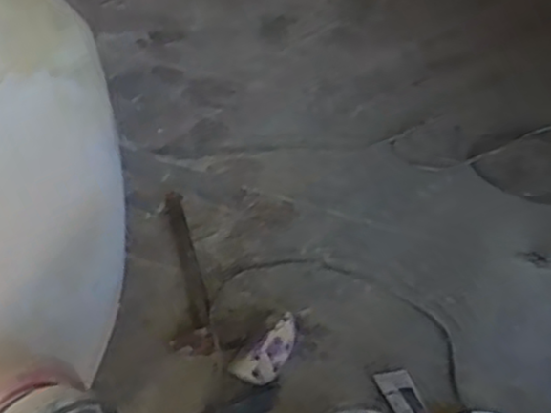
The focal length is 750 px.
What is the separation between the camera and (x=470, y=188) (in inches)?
61.46

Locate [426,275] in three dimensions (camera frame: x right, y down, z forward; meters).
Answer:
(0.269, 0.122, 1.353)

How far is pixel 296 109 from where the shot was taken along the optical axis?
1767 millimetres

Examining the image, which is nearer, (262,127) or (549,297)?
(549,297)

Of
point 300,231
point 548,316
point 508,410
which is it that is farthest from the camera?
point 300,231

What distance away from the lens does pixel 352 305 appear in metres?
1.32

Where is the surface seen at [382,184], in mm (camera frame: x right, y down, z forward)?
(218, -46, 1536)

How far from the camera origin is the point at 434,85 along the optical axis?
190.8cm

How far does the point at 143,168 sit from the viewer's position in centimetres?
162.8

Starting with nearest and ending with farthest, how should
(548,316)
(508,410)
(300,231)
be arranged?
(508,410)
(548,316)
(300,231)

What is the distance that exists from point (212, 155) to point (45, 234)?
114.4 cm

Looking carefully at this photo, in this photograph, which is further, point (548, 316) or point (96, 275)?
point (548, 316)

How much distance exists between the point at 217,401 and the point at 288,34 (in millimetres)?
1151

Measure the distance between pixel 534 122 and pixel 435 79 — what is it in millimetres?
267

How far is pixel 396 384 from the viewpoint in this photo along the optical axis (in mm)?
1175

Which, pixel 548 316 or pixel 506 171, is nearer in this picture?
pixel 548 316

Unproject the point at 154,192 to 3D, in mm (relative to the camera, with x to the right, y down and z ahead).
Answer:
(-263, -31, 1602)

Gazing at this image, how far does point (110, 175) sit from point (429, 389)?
0.72 meters

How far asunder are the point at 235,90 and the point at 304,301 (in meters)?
0.69

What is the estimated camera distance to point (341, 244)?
1.43 meters

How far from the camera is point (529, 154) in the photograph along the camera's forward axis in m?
1.62

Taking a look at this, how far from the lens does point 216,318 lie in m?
1.28

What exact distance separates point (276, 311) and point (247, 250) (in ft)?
0.56
